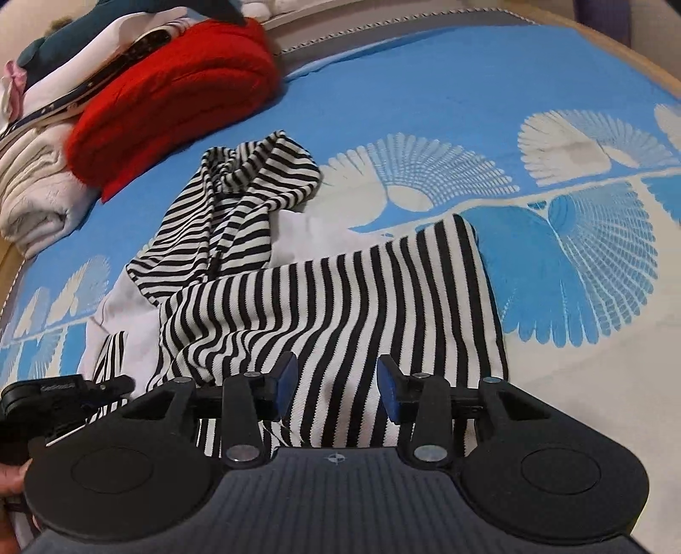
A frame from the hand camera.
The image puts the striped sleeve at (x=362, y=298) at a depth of 24.9 cm.
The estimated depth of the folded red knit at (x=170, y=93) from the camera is 49.4 cm.
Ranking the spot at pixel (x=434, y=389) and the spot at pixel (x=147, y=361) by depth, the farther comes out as the spot at pixel (x=147, y=361).
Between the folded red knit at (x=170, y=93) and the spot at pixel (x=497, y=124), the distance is 60.0 cm.
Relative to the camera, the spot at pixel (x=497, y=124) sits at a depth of 33.9 cm.
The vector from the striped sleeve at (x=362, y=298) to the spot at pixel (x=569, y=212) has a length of 21.6 cm.
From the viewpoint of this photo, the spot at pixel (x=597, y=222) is 22.3 cm away.
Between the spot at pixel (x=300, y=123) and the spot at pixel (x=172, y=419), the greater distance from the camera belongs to the spot at pixel (x=300, y=123).
